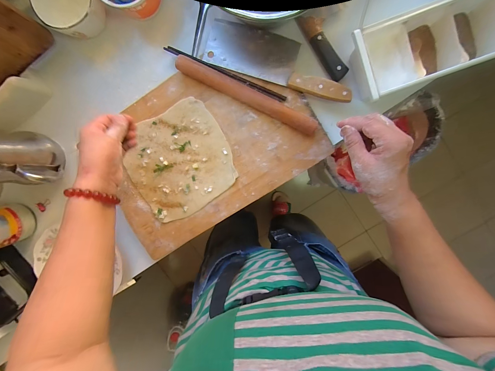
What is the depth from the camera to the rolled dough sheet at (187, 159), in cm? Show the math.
Opposite edges: (149, 119), (197, 212)
Real size across the line of sight ≈ 21.3 cm
Size in pixels = √((197 − 149)² + (212 − 119)²) = 105 px
Focal length ≈ 220 px
Depth = focal length × real size ÷ size in pixels = 220 × 21.3 ÷ 105 = 44.6 cm
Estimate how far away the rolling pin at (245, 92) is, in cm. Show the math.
Opposite edges: (175, 59), (317, 130)
Real size across the line of sight ≈ 29.6 cm
Size in pixels = √((317 − 175)² + (130 − 59)²) = 159 px
Depth = focal length × real size ÷ size in pixels = 220 × 29.6 ÷ 159 = 41.0 cm
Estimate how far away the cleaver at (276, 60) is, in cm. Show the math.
Opposite edges: (204, 46), (351, 92)
Real size across the line of sight ≈ 28.2 cm
Size in pixels = √((351 − 204)² + (92 − 46)²) = 154 px
Depth = focal length × real size ÷ size in pixels = 220 × 28.2 ÷ 154 = 40.3 cm
